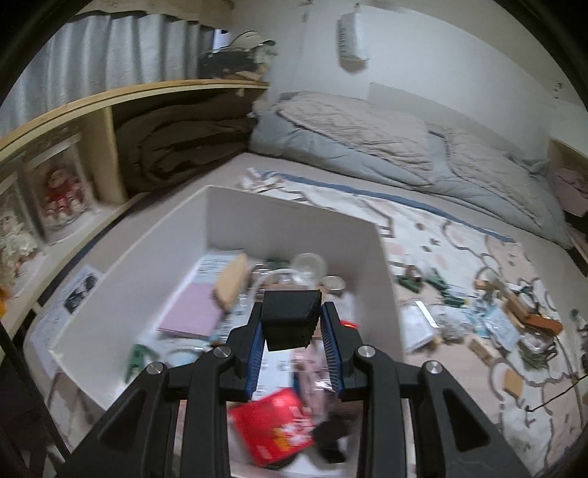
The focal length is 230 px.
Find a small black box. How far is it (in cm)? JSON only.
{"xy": [290, 318], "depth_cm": 10.0}
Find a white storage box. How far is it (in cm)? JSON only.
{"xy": [239, 210], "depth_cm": 32.9}
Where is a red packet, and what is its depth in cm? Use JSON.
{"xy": [274, 427], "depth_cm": 15.8}
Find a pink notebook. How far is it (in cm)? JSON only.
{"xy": [191, 314], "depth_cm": 23.0}
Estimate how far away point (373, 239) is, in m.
0.30
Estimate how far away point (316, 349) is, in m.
0.24
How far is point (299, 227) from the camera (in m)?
0.33
